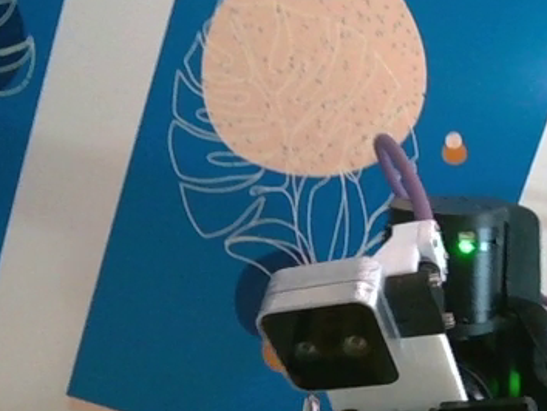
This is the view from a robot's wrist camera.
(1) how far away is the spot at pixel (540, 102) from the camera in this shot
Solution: I'd say 24.9 inches.
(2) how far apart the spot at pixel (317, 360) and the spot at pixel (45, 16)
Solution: Close to 22.6 inches.
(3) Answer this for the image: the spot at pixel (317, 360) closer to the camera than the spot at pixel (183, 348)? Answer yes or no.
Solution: yes
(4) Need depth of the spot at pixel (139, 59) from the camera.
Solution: That's 25.9 inches.
